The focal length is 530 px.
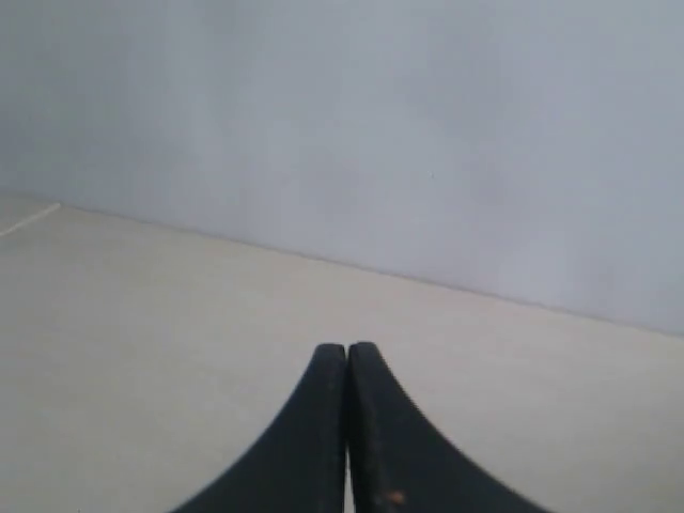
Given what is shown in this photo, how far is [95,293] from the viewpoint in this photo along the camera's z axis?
782 millimetres

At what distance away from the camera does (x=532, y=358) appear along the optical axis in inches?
24.70

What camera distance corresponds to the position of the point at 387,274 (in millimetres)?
795

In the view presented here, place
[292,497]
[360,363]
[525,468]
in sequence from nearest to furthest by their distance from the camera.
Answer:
[292,497] → [360,363] → [525,468]

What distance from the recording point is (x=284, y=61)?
685 mm

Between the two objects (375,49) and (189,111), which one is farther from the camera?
(189,111)

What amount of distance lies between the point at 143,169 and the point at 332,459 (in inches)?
35.47

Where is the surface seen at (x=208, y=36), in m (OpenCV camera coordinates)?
(-0.177, -0.268, 0.714)

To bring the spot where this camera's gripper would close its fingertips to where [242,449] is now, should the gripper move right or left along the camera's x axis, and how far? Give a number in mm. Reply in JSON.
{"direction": "left", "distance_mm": 101}

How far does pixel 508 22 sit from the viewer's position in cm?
55.1

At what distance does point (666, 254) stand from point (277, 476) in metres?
0.655

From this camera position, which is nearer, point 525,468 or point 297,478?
point 297,478

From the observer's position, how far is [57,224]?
981 millimetres

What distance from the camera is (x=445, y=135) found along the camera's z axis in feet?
2.109

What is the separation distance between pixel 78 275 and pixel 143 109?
0.911 ft

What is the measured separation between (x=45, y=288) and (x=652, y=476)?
0.809 metres

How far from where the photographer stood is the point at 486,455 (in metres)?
0.516

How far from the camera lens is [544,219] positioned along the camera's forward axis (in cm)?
64.5

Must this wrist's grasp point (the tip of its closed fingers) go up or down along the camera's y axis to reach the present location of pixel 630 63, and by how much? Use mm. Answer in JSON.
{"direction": "up", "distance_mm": 203}

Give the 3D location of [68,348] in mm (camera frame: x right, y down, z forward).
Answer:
(-347, 144, 679)

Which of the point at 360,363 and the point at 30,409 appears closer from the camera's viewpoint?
the point at 360,363

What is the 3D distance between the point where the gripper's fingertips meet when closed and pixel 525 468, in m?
0.458

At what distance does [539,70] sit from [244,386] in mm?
478

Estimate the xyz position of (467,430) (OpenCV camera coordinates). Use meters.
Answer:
(0.130, 0.199, 0.542)

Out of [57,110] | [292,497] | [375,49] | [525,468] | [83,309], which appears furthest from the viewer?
[57,110]

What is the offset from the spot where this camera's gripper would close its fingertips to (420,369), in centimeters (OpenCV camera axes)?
(9.2, 12.3, 50.1)
